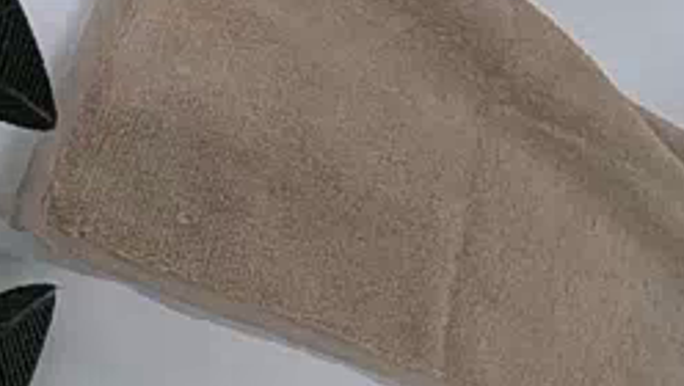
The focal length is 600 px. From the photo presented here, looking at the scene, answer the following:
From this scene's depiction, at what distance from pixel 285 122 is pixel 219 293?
0.081 metres

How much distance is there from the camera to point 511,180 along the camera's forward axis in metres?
0.329

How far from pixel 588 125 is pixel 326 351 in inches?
8.08

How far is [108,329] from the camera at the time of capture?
0.202 meters

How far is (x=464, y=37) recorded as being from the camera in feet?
1.057

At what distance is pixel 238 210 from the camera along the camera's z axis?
0.239 m

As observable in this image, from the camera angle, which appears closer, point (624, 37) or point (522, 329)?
point (522, 329)

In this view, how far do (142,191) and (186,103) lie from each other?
41 millimetres

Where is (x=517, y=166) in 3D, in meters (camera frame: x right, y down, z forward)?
(0.092, -0.014, 0.334)

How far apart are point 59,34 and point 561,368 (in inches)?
11.06

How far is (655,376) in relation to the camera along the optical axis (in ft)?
1.156

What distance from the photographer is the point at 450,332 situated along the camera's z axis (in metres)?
0.282

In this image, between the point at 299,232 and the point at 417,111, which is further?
the point at 417,111

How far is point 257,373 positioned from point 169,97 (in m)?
0.114

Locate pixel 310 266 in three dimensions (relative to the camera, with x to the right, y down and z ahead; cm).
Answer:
(-1.4, 3.1, 25.2)

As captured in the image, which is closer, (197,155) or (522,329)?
(197,155)

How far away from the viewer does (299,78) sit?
0.889 feet

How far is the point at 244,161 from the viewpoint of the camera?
245 millimetres

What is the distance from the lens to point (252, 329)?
23.1cm

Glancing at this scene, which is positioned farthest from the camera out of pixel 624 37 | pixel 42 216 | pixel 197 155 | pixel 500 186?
pixel 624 37

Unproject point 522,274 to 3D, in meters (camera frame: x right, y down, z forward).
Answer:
(0.090, 0.041, 0.316)

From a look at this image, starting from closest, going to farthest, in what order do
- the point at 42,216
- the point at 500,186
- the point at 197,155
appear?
the point at 42,216 → the point at 197,155 → the point at 500,186

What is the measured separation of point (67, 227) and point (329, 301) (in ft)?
0.361
